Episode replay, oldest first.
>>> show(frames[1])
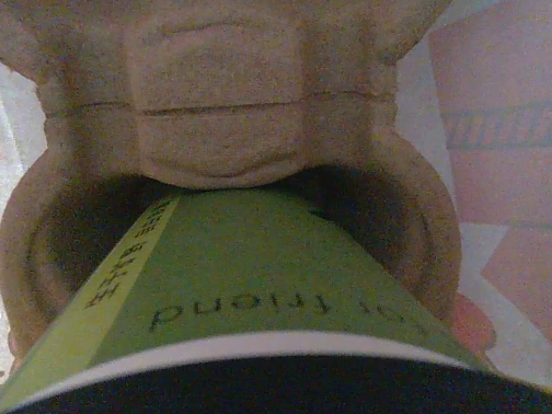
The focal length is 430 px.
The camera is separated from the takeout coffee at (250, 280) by fifty-eight millimetres.
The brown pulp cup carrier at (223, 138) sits ninety-three millimetres from the camera.
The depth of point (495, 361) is one hundred fifty-nine millimetres.
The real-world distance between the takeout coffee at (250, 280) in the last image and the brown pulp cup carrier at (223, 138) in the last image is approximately forty-four millimetres.
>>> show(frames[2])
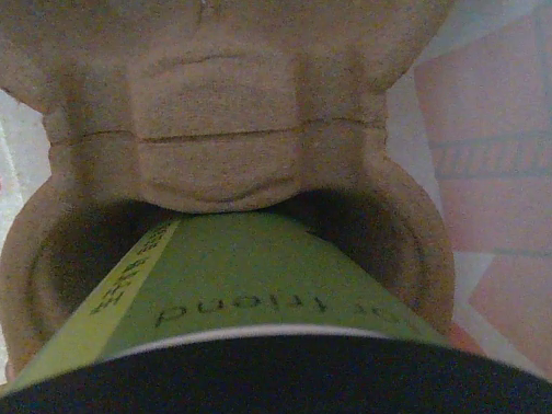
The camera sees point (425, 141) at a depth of one hundred thirty-four millimetres.
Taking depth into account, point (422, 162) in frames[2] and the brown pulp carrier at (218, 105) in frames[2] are seventy-five millimetres apart.
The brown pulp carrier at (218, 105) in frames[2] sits eighty-six millimetres from the camera.
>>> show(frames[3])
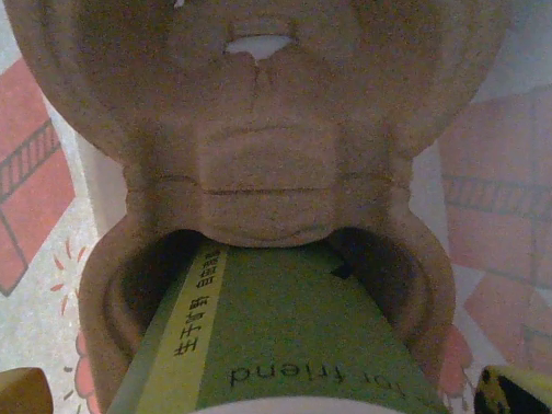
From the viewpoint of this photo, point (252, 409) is fifty-five millimetres away.
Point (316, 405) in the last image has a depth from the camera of fifty-six millimetres.
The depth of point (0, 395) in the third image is seventy-four millimetres.
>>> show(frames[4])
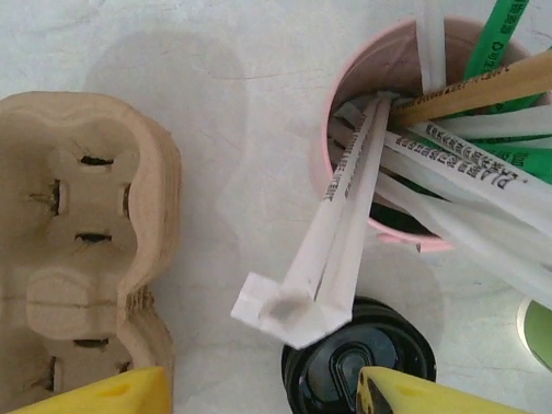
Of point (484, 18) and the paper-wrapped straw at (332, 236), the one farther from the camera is point (484, 18).
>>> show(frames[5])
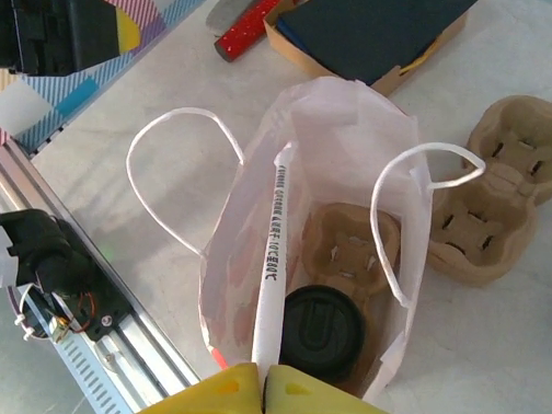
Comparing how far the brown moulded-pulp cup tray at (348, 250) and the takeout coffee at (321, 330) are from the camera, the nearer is the takeout coffee.
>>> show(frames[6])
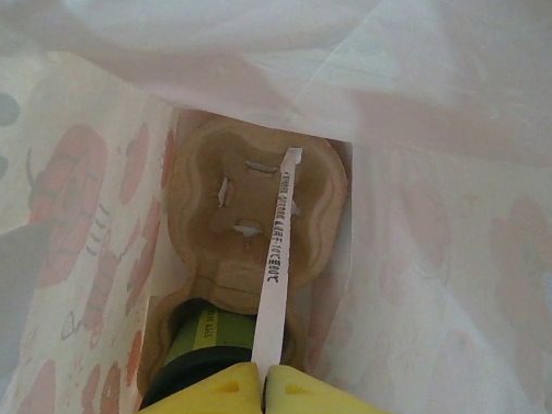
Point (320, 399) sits seventy-three millimetres from the camera.
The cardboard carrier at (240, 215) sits three hundred ten millimetres from the camera.
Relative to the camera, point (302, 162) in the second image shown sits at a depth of ninety millimetres.
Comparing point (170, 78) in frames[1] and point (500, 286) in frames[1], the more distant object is point (500, 286) in frames[1].
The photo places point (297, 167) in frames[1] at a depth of ninety-seven millimetres.
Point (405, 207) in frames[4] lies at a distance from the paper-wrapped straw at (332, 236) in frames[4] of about seventy-seven millimetres.
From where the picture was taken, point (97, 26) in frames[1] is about ninety millimetres away.
